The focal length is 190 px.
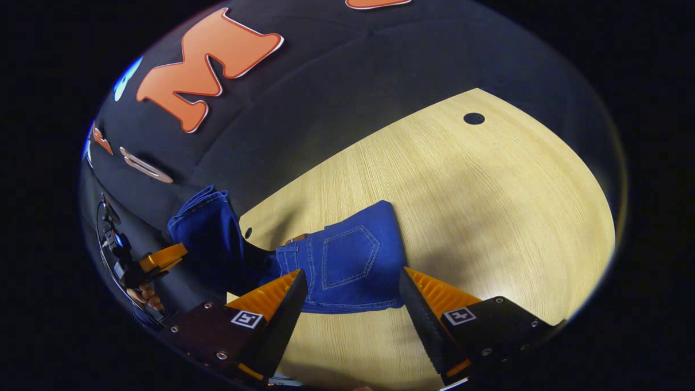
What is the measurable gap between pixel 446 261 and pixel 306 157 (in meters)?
0.49

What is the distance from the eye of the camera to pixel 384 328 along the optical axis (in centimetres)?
21.2

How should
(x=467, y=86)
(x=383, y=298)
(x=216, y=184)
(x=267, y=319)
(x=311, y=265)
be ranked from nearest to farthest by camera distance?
(x=267, y=319) → (x=383, y=298) → (x=311, y=265) → (x=467, y=86) → (x=216, y=184)

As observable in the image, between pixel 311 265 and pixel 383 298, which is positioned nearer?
pixel 383 298

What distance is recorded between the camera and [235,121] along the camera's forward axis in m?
0.36

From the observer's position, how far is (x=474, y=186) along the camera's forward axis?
0.863ft

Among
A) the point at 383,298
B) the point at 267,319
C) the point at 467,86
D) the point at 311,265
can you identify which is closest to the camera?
the point at 267,319

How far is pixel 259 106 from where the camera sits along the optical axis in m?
0.35

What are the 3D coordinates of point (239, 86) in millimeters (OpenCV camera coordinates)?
(-239, -274, 281)

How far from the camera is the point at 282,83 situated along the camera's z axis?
314 mm

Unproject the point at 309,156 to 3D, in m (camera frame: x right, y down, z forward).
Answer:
(-0.119, -0.137, 0.552)

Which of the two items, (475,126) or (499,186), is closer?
(499,186)

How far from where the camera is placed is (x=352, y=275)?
25.2 centimetres

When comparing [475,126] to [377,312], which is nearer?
[377,312]

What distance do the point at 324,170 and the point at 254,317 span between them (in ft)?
1.71

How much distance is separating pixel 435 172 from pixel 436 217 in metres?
0.11

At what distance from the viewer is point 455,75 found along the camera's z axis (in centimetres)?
33.6

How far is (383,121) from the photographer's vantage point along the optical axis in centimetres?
47.6

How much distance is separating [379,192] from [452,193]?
0.508ft

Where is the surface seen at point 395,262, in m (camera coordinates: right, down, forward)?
(0.066, 0.105, 0.233)

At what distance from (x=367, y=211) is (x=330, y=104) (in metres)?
0.30

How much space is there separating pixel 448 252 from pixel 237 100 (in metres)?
0.54

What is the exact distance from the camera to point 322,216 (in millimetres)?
450
